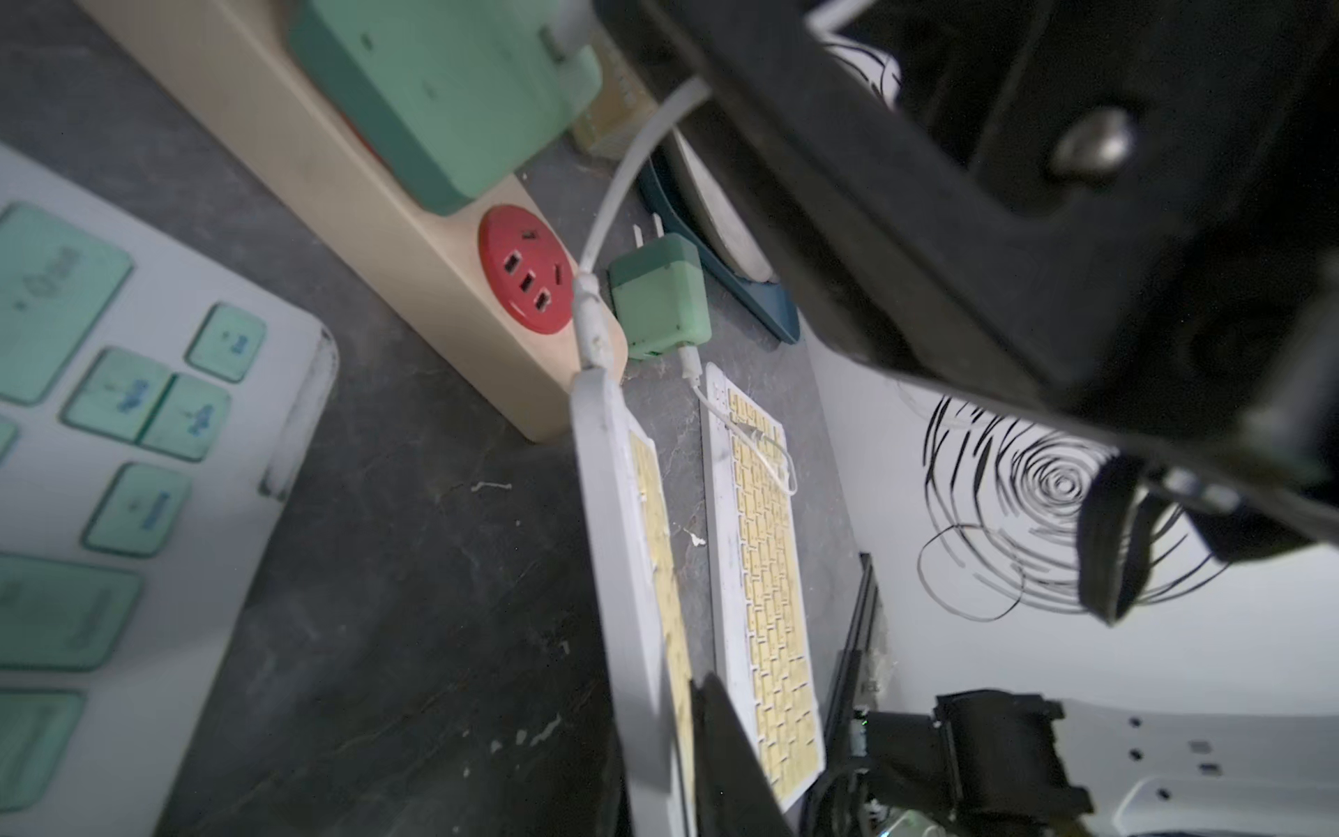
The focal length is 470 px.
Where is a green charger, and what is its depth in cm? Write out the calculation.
Position in the image: (657, 286)
Opposite edges: (646, 244), (675, 348)
Size in pixels = √((675 - 646)² + (348 - 244)²) = 108 px
Actual size ≈ 4.8 cm
Depth = focal length × actual size / size in pixels = 470 × 4.8 / 108 = 20.9 cm
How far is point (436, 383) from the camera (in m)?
0.138
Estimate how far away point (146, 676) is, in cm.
7.7
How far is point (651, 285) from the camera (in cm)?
21.8
